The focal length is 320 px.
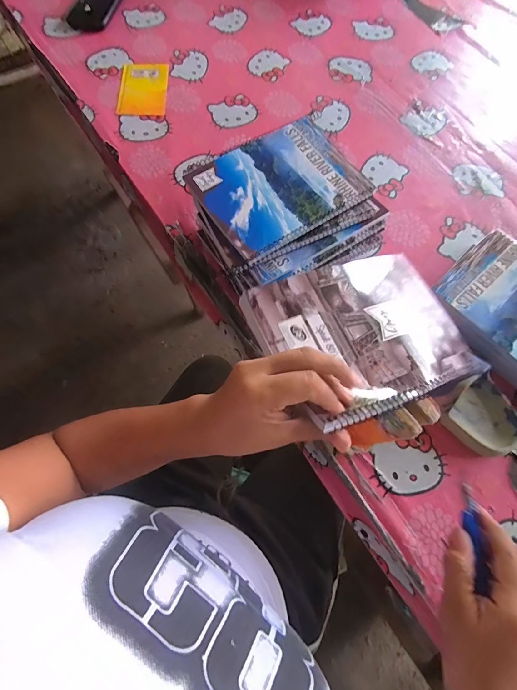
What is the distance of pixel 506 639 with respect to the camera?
9.01 inches

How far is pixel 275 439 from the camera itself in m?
0.24

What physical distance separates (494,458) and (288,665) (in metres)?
0.32

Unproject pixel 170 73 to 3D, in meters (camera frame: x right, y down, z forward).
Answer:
(-0.159, -0.490, 0.582)

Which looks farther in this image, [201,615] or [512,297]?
[512,297]

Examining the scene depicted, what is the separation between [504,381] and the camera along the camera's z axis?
0.41m

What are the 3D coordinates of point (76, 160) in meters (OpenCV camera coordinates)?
(-0.812, -0.822, 1.437)

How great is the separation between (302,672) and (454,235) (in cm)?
53.6

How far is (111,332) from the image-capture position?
1.35 metres

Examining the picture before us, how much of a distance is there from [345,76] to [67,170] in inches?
53.37

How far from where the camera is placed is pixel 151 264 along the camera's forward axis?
1328 millimetres

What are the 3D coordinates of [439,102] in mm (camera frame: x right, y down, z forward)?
(329, -439, 585)

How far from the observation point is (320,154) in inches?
16.66

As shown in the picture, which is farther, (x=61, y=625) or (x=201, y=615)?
(x=201, y=615)

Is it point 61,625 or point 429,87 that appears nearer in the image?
point 61,625

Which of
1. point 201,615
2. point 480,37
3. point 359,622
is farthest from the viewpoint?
point 359,622

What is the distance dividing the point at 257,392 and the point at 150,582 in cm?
12.6

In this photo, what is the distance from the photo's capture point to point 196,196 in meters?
0.40

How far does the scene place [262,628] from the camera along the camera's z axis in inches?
7.88

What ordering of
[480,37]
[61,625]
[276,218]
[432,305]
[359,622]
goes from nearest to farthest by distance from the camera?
[61,625], [432,305], [276,218], [480,37], [359,622]

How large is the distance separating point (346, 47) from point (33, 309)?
142.2cm

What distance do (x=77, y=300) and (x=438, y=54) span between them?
55.20 inches

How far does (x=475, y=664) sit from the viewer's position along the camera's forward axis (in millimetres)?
238
